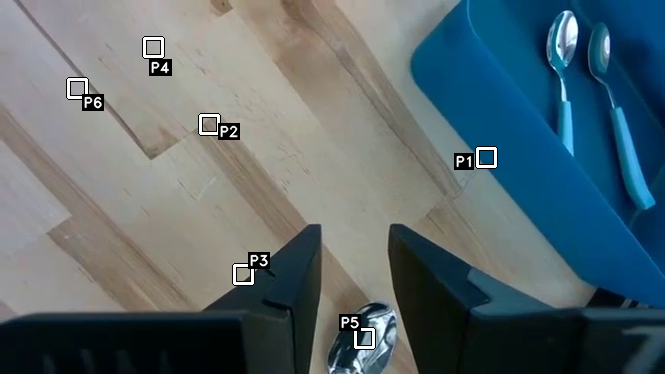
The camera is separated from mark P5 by 19 cm.
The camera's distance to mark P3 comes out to 19 cm.
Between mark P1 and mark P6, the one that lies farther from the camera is mark P1.
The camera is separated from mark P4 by 18 cm.
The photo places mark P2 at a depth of 19 cm.
